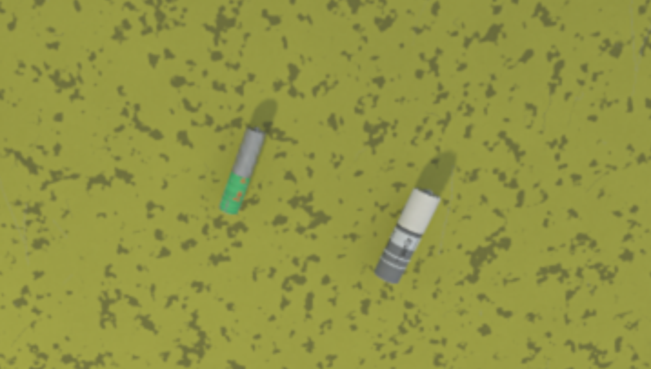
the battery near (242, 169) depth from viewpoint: 347 mm
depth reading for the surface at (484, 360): 407 mm
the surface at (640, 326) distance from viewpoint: 415 mm
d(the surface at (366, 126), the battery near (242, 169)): 66 mm
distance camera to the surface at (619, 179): 390 mm
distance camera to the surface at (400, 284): 387 mm
